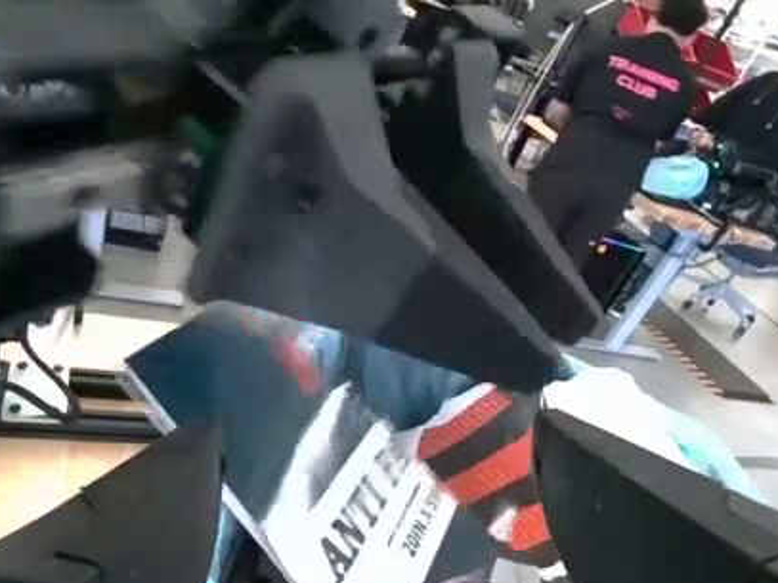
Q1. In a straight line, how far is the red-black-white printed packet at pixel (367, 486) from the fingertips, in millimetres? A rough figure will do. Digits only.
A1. 106

